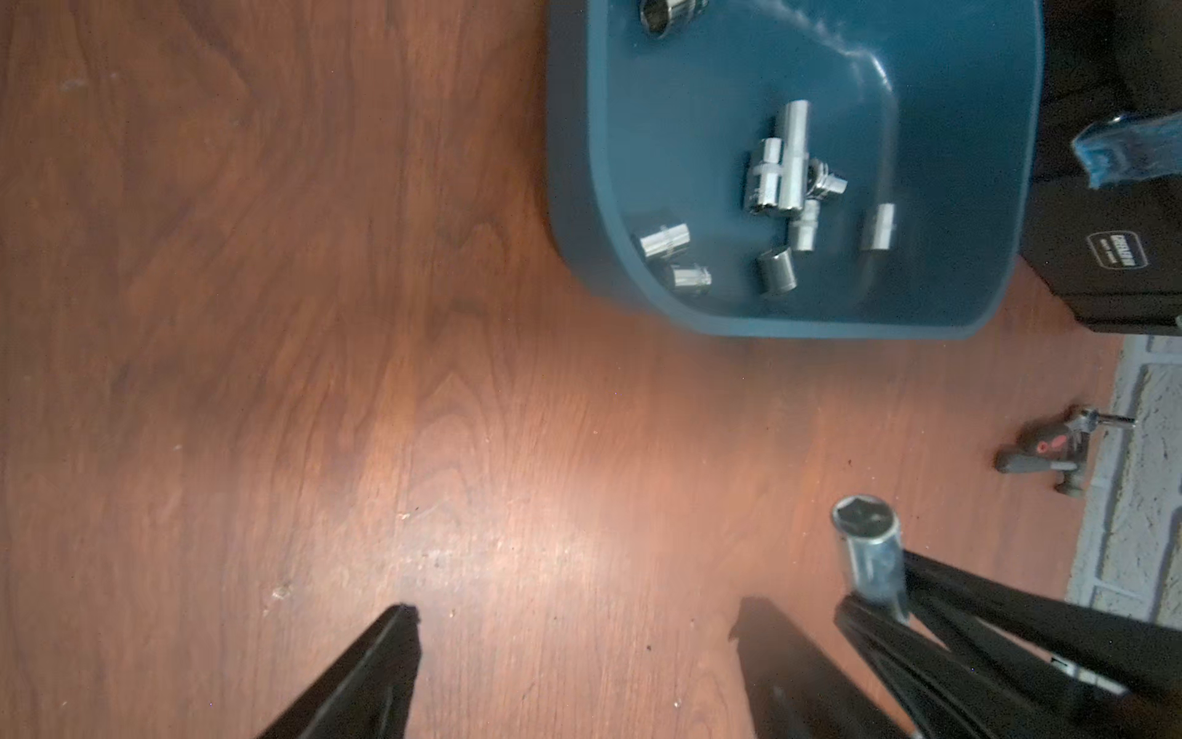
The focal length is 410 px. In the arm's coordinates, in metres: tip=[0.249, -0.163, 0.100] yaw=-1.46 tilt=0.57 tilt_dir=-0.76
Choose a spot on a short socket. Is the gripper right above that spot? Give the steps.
Short socket: pixel (765, 173)
Spot straight below the gripper: (489, 478)
Error right in the picture ≈ 0.135 m
Error up in the picture ≈ 0.131 m
Picture right, in the arm's axes = (cos(yaw), sin(yaw)) = (cos(-1.46), sin(-1.46)) = (0.111, -0.994)
Picture up, in the arm's axes = (-sin(yaw), cos(yaw)) = (0.994, 0.111)
Move = error right * picture right + error up * picture up = 0.135 * (0.111, -0.994) + 0.131 * (0.994, 0.111) = (0.145, -0.120) m
Target = tip + move = (0.249, -0.163) + (0.145, -0.120) = (0.394, -0.283) m
Length of the move = sqrt(0.145^2 + (-0.120)^2) = 0.188 m
Lined up (within 0.02 m)? 0.188 >= 0.02, so no
